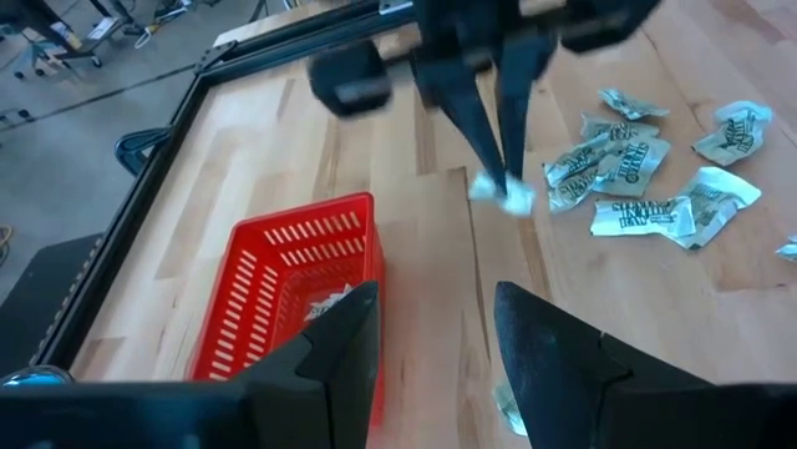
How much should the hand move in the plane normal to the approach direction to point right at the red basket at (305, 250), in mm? Move 86 millimeters left and 68 millimeters down.
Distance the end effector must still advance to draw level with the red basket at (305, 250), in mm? Still 193 millimeters.
